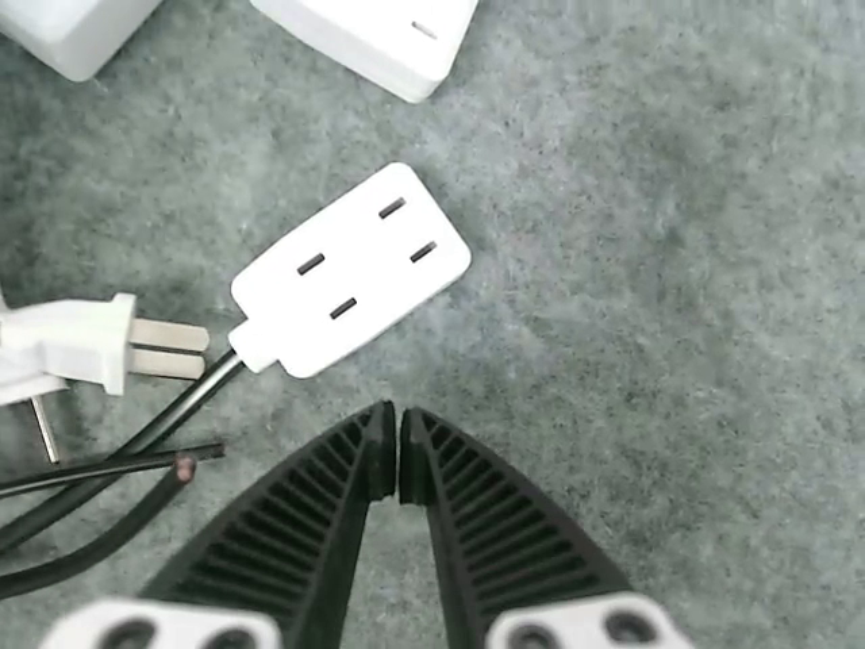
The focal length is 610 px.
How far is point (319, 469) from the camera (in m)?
0.106
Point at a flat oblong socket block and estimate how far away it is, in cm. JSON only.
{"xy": [352, 272], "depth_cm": 14.0}
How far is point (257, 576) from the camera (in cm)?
8.4
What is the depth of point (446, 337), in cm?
15.9
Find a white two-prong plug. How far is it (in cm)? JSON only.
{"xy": [84, 348], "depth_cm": 12.8}
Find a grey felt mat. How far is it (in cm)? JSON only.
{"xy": [649, 272], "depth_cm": 16.8}
